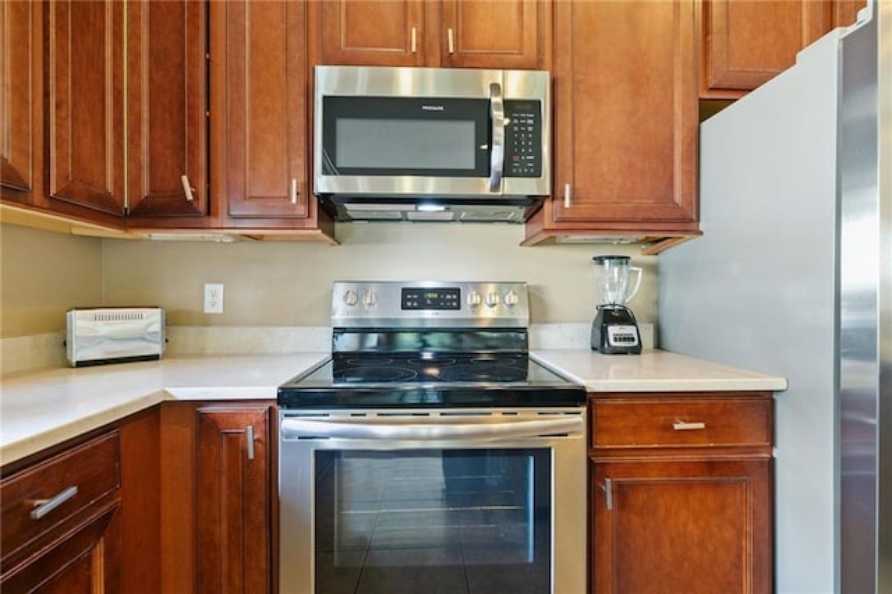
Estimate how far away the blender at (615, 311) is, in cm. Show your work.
Edges: (617, 255), (616, 354)
Physical size ~ 38.2 cm
Size in the image = sqrt((617 - 616)**2 + (354 - 255)**2) = 99 px
Focal length ~ 450 px
Distance from the camera = focal length * physical size / size in the image = 450 * 38.2 / 99 = 173.6 cm
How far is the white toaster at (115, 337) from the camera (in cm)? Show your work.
Edges: (66, 337), (165, 333)
Physical size ~ 33.3 cm
Size in the image = sqrt((165 - 66)**2 + (337 - 333)**2) = 99 px
Distance from the camera = focal length * physical size / size in the image = 450 * 33.3 / 99 = 151.4 cm
